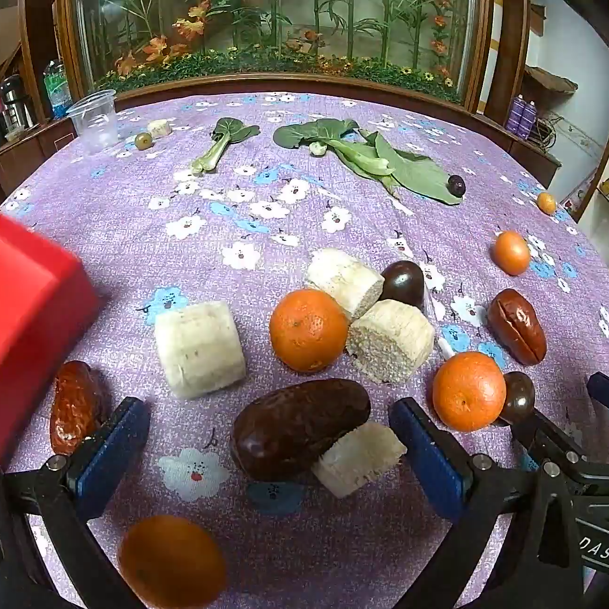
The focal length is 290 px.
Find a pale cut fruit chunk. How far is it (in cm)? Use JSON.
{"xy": [199, 350], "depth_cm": 9.8}
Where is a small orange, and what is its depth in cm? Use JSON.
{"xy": [308, 326], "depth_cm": 10.7}
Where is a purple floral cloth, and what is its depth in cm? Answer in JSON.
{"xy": [159, 237], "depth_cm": 17.6}
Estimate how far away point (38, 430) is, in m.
0.10
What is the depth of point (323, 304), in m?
0.11
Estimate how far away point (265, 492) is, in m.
0.09
